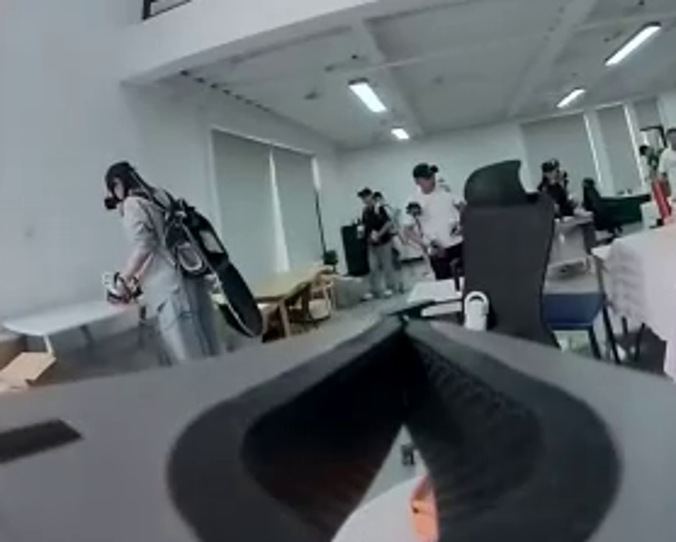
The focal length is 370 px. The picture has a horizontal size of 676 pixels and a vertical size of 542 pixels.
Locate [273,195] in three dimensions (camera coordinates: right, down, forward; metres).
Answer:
(-0.847, -0.938, 4.771)

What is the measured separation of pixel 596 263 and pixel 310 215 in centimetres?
402.1

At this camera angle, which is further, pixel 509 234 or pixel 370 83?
pixel 370 83

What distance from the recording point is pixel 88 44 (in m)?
2.119

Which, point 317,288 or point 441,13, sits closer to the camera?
point 441,13

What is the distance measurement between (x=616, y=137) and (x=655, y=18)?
1.694 m

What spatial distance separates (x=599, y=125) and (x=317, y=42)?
11.765 feet

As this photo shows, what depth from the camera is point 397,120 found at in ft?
13.837

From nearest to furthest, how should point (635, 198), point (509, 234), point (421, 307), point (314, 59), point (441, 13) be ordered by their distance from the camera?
1. point (509, 234)
2. point (421, 307)
3. point (441, 13)
4. point (314, 59)
5. point (635, 198)

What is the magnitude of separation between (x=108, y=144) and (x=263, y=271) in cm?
238.0

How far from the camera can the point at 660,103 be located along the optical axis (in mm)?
3199

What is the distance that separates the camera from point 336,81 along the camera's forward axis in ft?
11.533

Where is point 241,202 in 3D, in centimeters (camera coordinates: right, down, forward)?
(-108.2, -71.9, 413.7)

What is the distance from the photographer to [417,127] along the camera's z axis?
428.3 centimetres

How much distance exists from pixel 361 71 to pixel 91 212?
258.7 cm

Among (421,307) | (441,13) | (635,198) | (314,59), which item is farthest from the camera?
(635,198)

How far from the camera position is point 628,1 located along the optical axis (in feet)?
6.276

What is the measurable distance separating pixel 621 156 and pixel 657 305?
368.9 cm

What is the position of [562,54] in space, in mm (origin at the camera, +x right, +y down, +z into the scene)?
(2460, -2280, 3048)

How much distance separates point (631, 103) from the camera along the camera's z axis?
10.956 feet

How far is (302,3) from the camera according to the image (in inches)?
77.00

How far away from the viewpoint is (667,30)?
2343 mm

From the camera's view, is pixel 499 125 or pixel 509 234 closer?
pixel 509 234
